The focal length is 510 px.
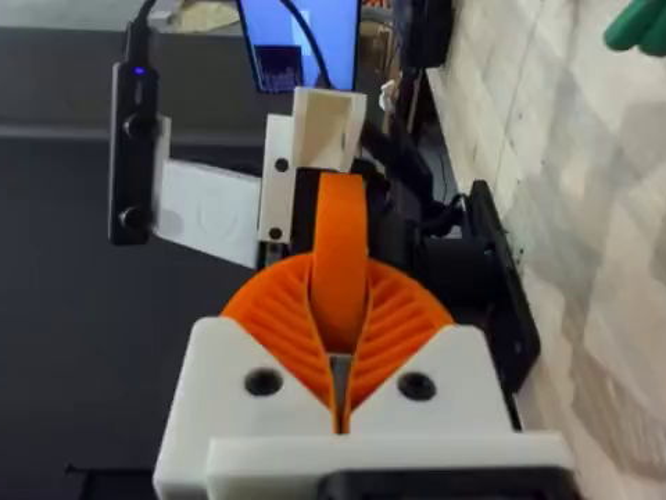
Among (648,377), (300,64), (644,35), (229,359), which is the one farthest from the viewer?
(300,64)

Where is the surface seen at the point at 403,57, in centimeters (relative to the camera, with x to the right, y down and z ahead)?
(9.8, -27.2, 71.3)

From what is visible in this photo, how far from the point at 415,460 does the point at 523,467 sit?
0.072 ft

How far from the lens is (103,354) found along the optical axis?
95.04 inches

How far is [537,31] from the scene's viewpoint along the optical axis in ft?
1.29

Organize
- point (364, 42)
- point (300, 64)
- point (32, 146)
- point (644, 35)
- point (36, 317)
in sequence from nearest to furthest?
point (644, 35)
point (300, 64)
point (364, 42)
point (36, 317)
point (32, 146)

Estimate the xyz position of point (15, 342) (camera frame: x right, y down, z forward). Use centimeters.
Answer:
(-155.6, 45.3, 246.1)

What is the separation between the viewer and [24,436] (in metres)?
2.15

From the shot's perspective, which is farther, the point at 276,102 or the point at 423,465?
the point at 276,102

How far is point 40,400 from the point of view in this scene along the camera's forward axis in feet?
7.41

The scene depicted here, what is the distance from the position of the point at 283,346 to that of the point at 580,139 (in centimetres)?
25.7

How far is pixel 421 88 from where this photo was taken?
4.806 ft

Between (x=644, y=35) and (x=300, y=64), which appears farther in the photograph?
(x=300, y=64)

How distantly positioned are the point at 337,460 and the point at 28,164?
3.91 m

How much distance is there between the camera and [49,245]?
289.9 cm

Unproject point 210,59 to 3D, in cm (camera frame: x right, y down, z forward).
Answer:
(-77.4, -120.4, 315.9)

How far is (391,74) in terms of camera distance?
190.5 cm

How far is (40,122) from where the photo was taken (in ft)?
11.63

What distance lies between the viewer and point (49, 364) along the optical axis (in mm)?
2379

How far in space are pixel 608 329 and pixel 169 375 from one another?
2312 millimetres

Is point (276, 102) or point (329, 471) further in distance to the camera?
point (276, 102)

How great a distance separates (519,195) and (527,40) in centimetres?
12.5

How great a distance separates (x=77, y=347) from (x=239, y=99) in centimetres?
183.7
